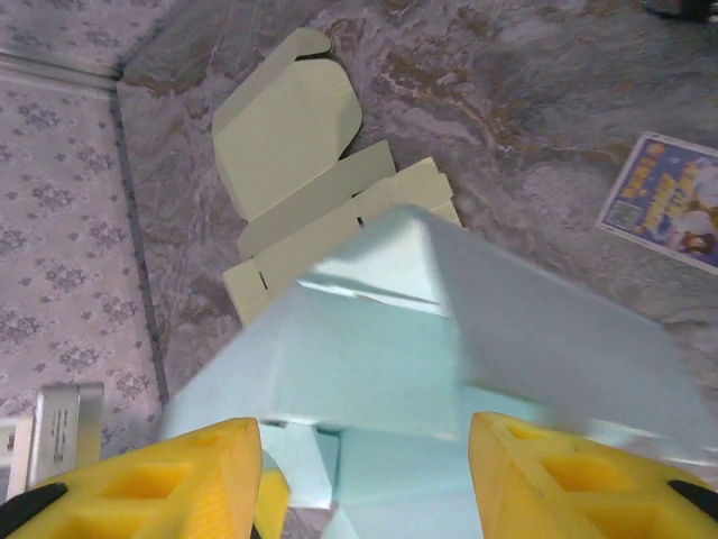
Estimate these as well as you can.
What is the forward (approach-axis) distance from the jaw tips to the picture card at (668, 202)? Measure in inches.

6.6

In this wrist-cam shot, is the picture card at (668, 202) right of the fingers?

yes

